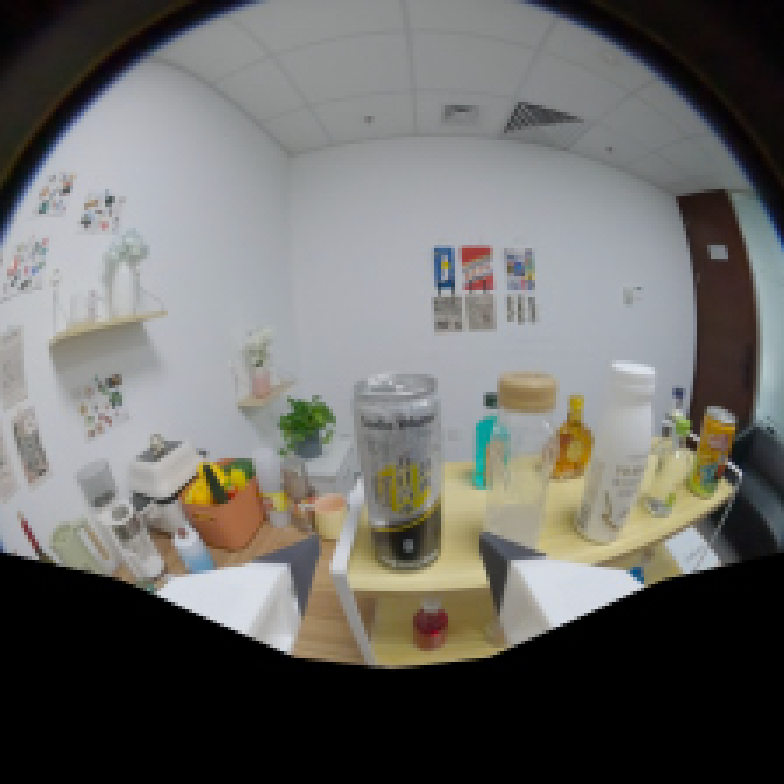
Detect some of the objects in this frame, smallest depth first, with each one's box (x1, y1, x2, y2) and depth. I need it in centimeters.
- silver soda can: [354, 374, 441, 570]; 16.7 cm
- white bottle: [574, 364, 654, 542]; 17.4 cm
- clear glass bottle: [483, 371, 556, 550]; 17.6 cm
- red bottle: [413, 598, 448, 651]; 24.5 cm
- clear glass bottle: [553, 396, 595, 480]; 28.7 cm
- teal bottle: [472, 392, 497, 490]; 29.4 cm
- white rice cooker: [130, 434, 203, 536]; 57.6 cm
- orange basket: [178, 480, 266, 553]; 58.6 cm
- white bottle: [252, 448, 290, 528]; 67.2 cm
- white vase: [252, 368, 270, 399]; 133.1 cm
- green potted plant: [280, 396, 336, 458]; 138.3 cm

